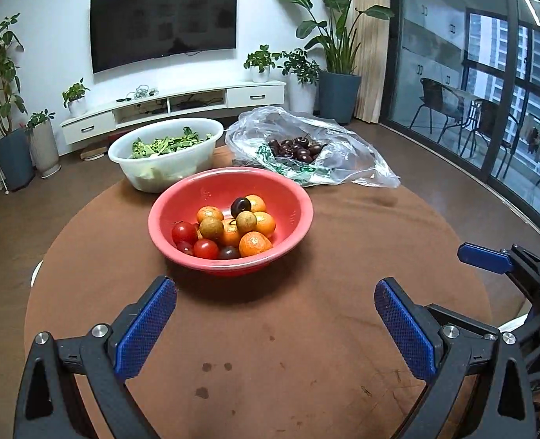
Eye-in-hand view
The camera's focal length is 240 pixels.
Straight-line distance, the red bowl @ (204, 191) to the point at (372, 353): 306 millimeters.
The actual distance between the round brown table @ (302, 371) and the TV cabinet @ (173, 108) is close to 2175 millimeters.
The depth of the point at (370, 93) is 2228 millimeters.
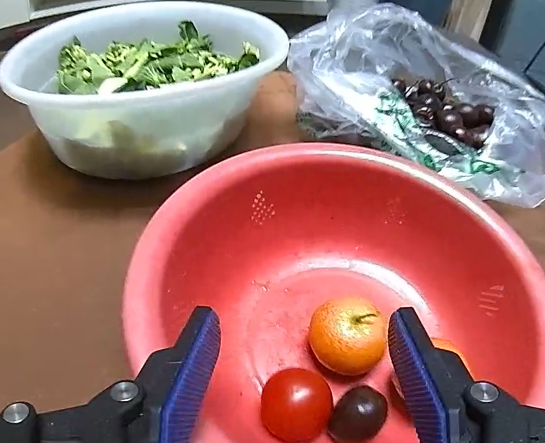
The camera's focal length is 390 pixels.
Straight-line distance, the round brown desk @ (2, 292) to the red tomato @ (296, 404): 185 millimeters.
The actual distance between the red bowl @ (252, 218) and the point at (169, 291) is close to 75 millimeters.
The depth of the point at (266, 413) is 146 millimeters.
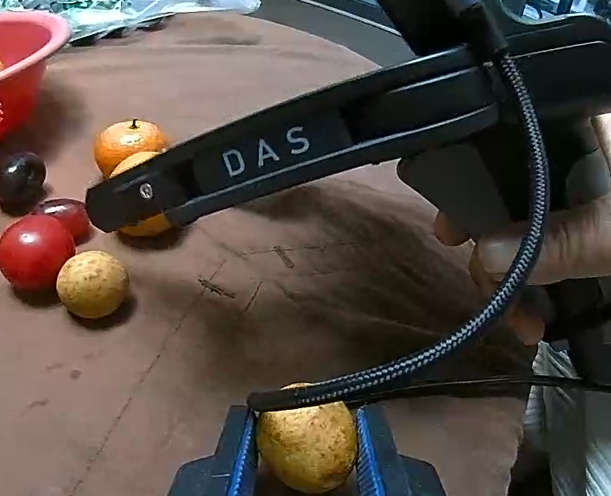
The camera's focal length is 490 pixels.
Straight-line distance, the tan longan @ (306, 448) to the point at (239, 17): 508 millimeters.
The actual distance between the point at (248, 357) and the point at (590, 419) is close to 169 millimeters.
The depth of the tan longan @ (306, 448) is 110 millimeters.
